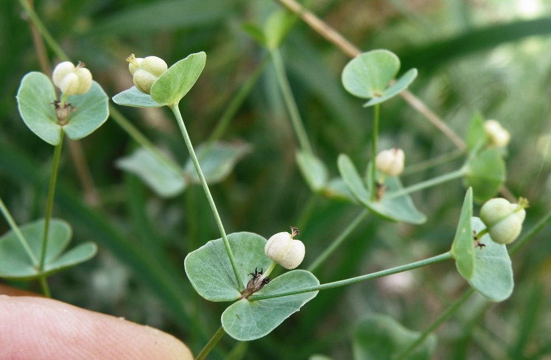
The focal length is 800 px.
Where along the depth axis is the oval leaf at <268, 309>, counting from the camera?
(a) 0.114 m
(b) 0.079 m
b
Estimate the physical length of the oval leaf at <268, 309> from the picture.
0.010 m
how long the green stem at <358, 278> is?
(a) 0.029 m
(b) 0.043 m
(c) 0.019 m
c
Along the viewing direction, how far away is the clustered seed capsule at <503, 218>?
(a) 0.111 m
(b) 0.054 m
(c) 0.038 m
(d) 0.077 m
d
the depth at the green stem at <358, 278>?
(a) 0.136 m
(b) 0.074 m
b
